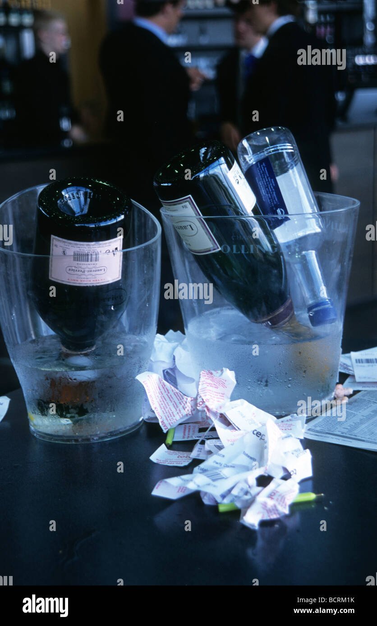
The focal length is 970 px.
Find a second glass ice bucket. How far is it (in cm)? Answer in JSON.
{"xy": [264, 343], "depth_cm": 109.6}
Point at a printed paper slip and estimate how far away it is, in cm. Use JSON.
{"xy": [171, 457], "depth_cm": 104.4}
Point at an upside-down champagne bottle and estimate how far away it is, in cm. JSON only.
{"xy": [218, 237], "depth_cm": 106.0}
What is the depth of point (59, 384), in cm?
105.3
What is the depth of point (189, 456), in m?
1.043
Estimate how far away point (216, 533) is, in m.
0.907
